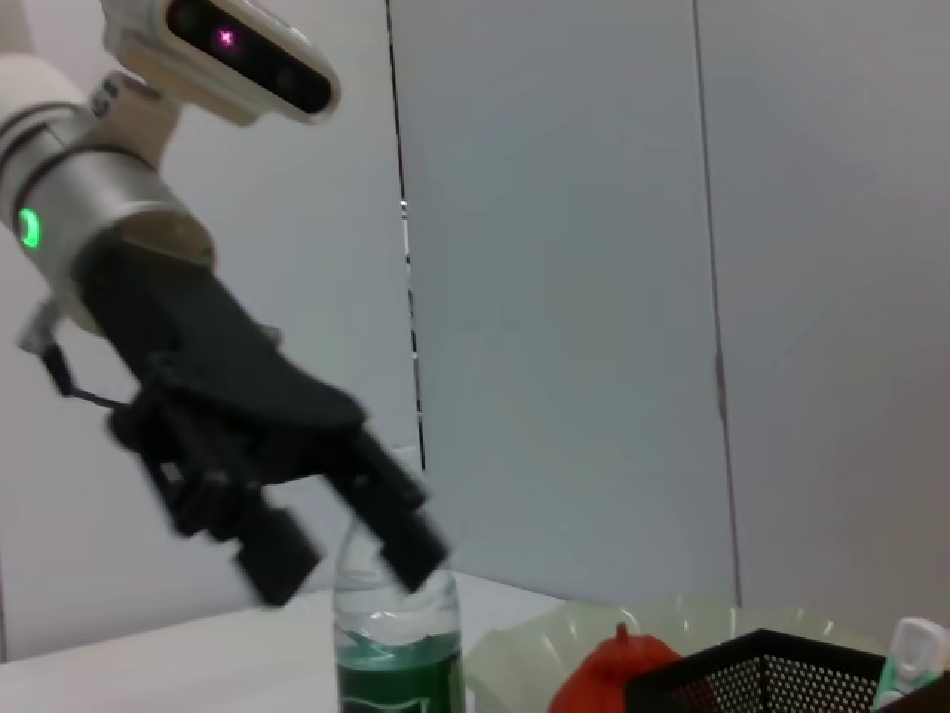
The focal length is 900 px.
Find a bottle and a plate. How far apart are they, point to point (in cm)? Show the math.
Bottle: pixel (395, 654), depth ≈ 40.0 cm
Plate: pixel (518, 654), depth ≈ 51.7 cm
Gap in the image plane ≈ 7.0 cm
Depth gap = 51.7 − 40.0 = 11.7 cm
Straight-line distance = √(gap in the image plane² + depth gap²) = √(7.0² + 11.7²) = 13.6 cm
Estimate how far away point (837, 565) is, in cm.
58.6
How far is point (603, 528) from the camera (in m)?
0.756
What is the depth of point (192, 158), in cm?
86.5
